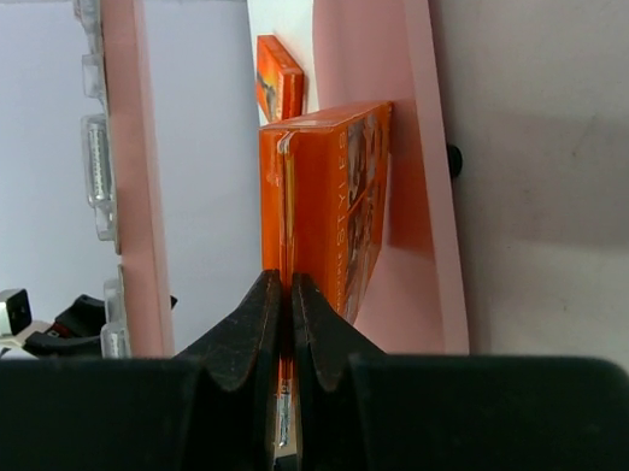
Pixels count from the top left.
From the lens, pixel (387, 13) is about 29 centimetres away.
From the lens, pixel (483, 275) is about 27 centimetres away.
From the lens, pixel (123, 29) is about 22 centimetres away.
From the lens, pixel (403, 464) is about 3 centimetres away.
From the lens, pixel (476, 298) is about 28 centimetres away.
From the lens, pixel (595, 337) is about 20 centimetres away.
